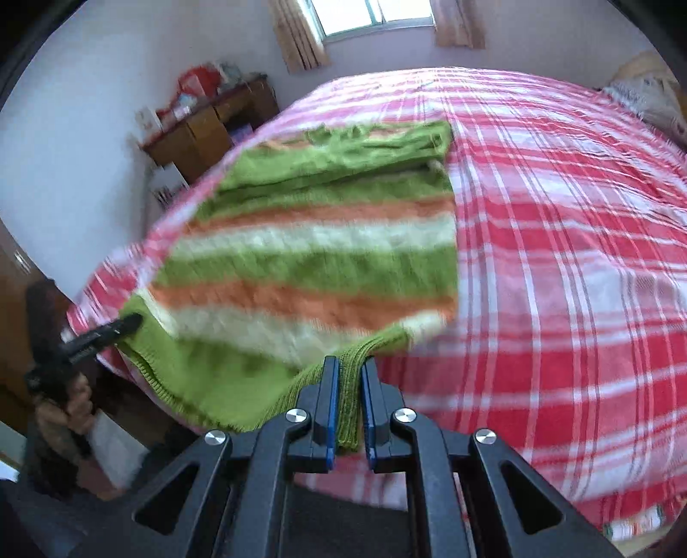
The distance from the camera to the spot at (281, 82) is 1702 millimetres.
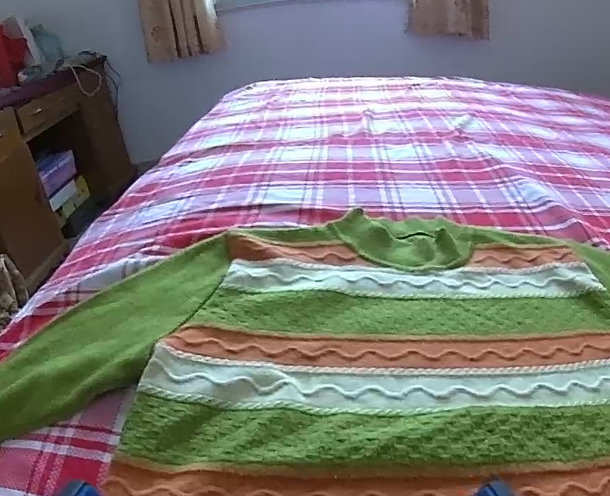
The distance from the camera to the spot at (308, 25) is 1922 millimetres.
